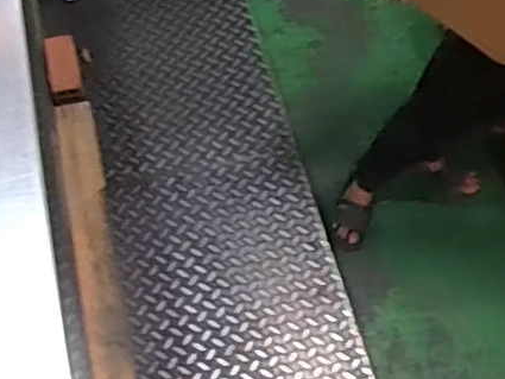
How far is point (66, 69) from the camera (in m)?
1.72
